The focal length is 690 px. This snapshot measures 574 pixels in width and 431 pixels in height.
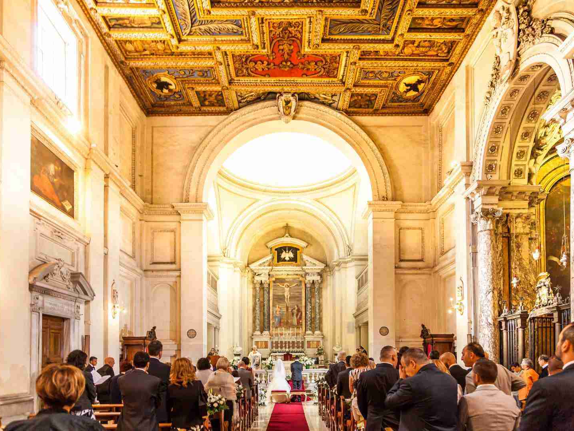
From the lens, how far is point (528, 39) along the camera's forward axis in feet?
42.5

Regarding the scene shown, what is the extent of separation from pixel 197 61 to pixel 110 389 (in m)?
10.2

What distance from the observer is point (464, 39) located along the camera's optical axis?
16.9 meters

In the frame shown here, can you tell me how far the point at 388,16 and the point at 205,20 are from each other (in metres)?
4.31

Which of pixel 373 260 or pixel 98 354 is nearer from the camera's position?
pixel 98 354

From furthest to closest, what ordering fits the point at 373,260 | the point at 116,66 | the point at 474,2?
the point at 373,260 → the point at 116,66 → the point at 474,2

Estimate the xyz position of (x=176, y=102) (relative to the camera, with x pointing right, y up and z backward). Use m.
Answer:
(-3.47, 3.56, -21.58)

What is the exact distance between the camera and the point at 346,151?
890 inches

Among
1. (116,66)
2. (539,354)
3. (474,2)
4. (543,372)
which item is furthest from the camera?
(116,66)

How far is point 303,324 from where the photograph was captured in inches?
1512

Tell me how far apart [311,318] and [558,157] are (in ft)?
71.4

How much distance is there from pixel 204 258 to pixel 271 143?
10632 millimetres

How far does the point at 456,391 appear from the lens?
5.57 m

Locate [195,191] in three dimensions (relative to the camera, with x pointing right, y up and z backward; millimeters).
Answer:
(-2936, 758, -21882)

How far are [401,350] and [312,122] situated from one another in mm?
14533

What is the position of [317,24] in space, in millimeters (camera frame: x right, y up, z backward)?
(719, 4549, -16377)

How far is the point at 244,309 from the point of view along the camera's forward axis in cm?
3799

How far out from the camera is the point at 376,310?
21.4 m

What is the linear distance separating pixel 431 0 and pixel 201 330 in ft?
39.0

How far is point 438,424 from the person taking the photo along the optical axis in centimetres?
554

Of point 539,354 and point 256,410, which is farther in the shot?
point 256,410

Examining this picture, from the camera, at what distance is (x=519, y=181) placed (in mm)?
15977

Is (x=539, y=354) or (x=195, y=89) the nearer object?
(x=539, y=354)
